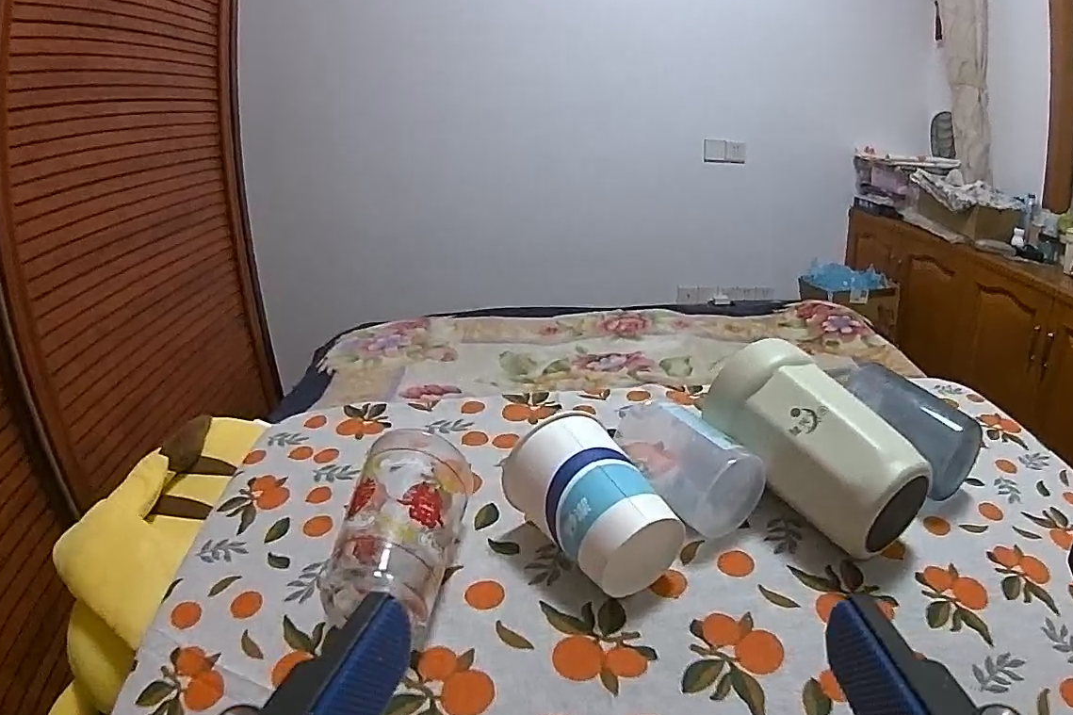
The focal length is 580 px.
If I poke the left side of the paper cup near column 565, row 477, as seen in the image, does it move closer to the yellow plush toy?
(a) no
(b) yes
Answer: a
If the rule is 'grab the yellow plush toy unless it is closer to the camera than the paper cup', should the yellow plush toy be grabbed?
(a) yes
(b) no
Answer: a
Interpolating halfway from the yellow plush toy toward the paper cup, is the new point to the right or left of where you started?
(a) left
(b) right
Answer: b
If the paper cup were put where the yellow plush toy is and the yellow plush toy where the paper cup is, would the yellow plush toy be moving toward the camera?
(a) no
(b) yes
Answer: b
